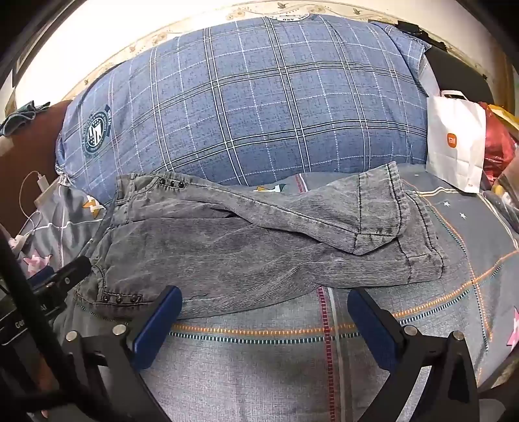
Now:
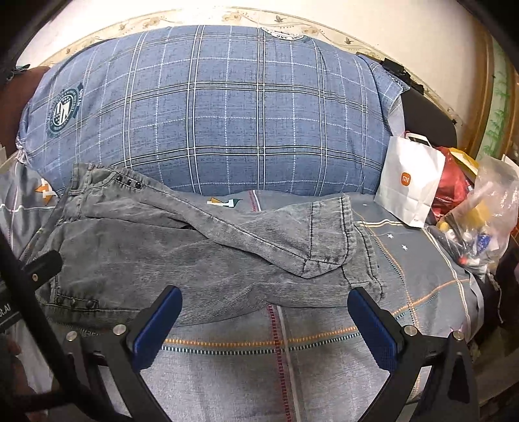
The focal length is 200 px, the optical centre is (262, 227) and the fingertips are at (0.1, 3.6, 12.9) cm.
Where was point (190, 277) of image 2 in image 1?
[234, 264]
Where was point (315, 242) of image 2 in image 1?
[365, 214]
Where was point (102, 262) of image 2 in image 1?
[149, 259]
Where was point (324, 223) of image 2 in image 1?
[373, 193]
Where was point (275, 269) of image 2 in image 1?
[325, 248]
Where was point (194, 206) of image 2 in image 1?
[236, 194]
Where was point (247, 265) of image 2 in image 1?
[294, 247]
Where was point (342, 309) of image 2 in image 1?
[400, 288]
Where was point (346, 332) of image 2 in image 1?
[405, 315]
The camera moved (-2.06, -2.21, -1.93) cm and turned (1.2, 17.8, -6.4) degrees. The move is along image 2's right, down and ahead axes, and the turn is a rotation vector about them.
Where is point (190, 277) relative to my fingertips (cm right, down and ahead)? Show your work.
Match in image 1: (234, 264)
Lens distortion: too large to triangulate
Depth by eye ≈ 24.2 cm
Right of the camera ≈ -9.4 cm
Down from the camera ≈ 6.5 cm
From the fingertips = (right, down, depth) - fingertips = (-9.4, 6.5, 24.2) - (0.1, 3.6, 12.9) = (-9.5, 2.9, 11.3) cm
Between the fingers? no
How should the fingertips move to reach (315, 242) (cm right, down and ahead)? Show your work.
Match in image 1: (365, 214)
Lens distortion: too large to triangulate
Depth by eye ≈ 27.0 cm
Right of the camera ≈ 7.4 cm
Down from the camera ≈ 2.1 cm
From the fingertips = (right, down, depth) - fingertips = (7.4, 2.1, 27.0) - (0.1, 3.6, 12.9) = (7.3, -1.5, 14.1) cm
Between the fingers? no
